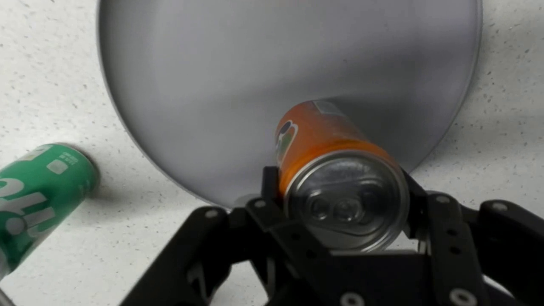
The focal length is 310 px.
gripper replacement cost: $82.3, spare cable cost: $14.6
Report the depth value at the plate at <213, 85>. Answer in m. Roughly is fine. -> 0.24 m
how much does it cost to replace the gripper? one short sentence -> replacing the gripper costs $82.3.
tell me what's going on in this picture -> a black gripper is at an orange drink can, over the edge of a round grey plate. a green can lies on its side to the left. everything is on a pale, speckled surface.
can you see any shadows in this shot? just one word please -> yes
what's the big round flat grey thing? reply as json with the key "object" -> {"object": "plate"}
